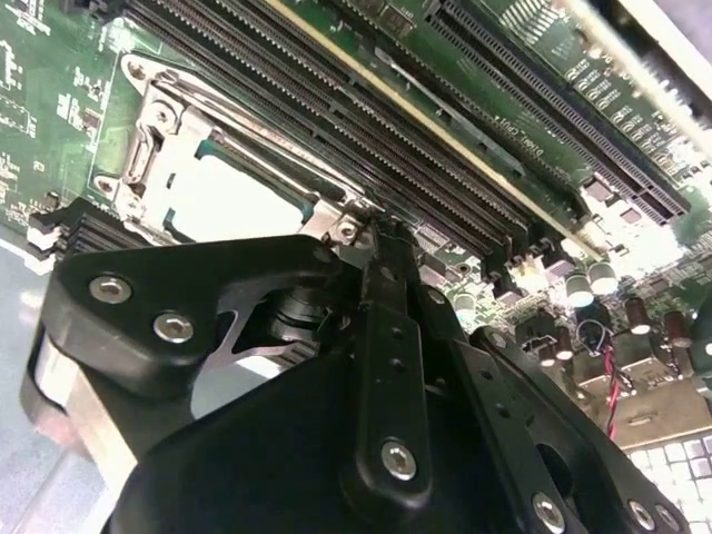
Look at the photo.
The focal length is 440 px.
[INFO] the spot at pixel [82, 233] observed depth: 7.3 in
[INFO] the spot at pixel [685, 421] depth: 5.9 in
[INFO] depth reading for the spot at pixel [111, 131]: 5.9 in
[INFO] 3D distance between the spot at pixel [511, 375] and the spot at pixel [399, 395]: 1.7 in
